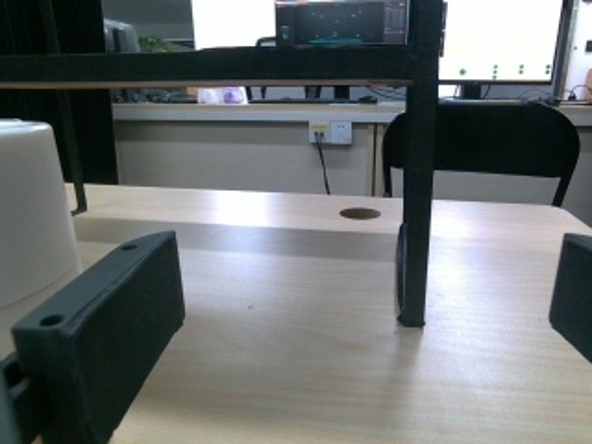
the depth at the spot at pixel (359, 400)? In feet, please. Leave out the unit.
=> 0.8
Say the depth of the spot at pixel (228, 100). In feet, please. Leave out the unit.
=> 6.3
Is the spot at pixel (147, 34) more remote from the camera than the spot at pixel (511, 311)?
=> yes
